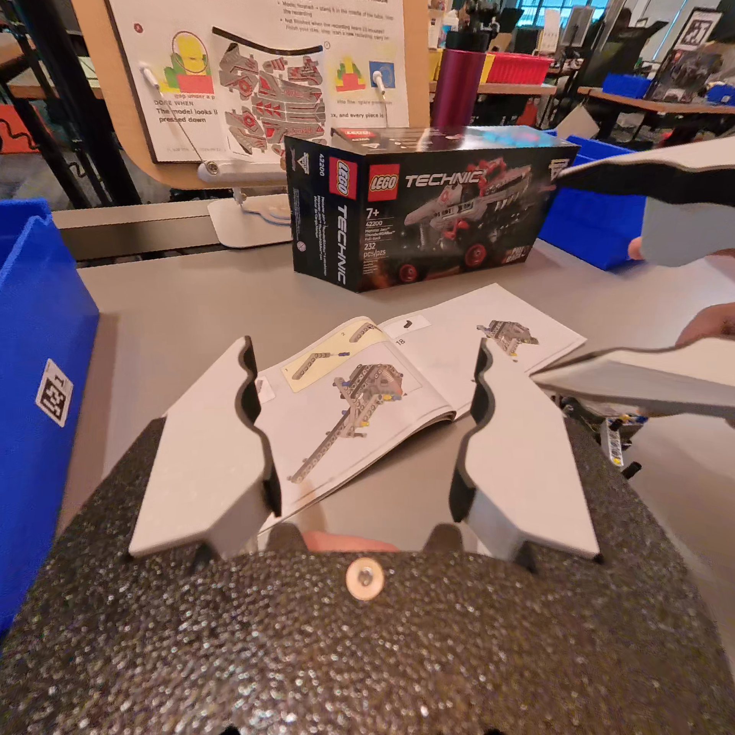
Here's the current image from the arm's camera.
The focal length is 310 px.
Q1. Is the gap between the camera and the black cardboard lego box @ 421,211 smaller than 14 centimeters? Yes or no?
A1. No.

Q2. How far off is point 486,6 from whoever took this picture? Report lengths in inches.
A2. Around 68.3 inches.

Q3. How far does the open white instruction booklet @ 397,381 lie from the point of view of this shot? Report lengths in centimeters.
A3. Around 24.6 centimeters.

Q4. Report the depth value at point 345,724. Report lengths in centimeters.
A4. Around 3.7 centimeters.

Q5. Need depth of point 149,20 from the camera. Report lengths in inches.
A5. Around 10.8 inches.

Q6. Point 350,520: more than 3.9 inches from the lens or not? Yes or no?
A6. Yes.

